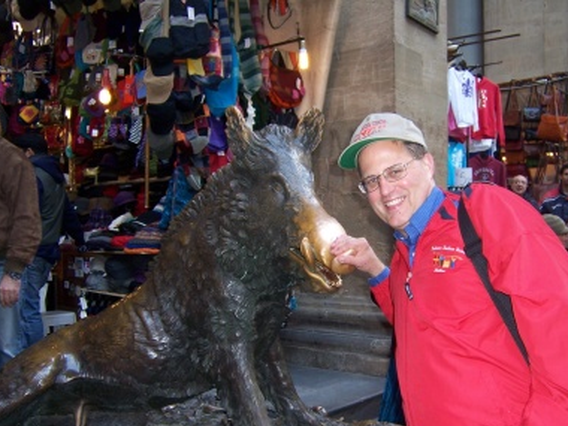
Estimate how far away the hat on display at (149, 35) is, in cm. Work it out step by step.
Edges: (139, 43), (162, 21)
Real size ≈ 23.1 cm
Size in pixels = √((162 - 139)² + (43 - 21)²) = 32 px
Focal length ≈ 640 px
Depth = focal length × real size / size in pixels = 640 × 23.1 / 32 = 462.0 cm
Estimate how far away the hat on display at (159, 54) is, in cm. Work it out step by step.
Edges: (159, 37), (159, 76)
Real size ≈ 29.3 cm
Size in pixels = 76 - 37 = 39 px
Depth = focal length × real size / size in pixels = 640 × 29.3 / 39 = 480.8 cm
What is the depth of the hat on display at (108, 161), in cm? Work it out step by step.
Edges: (98, 163), (118, 163)
Real size ≈ 23.0 cm
Size in pixels = 118 - 98 = 20 px
Depth = focal length × real size / size in pixels = 640 × 23.0 / 20 = 736.0 cm
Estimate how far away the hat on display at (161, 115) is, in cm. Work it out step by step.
Edges: (168, 98), (168, 134)
Real size ≈ 28.4 cm
Size in pixels = 134 - 98 = 36 px
Depth = focal length × real size / size in pixels = 640 × 28.4 / 36 = 504.9 cm
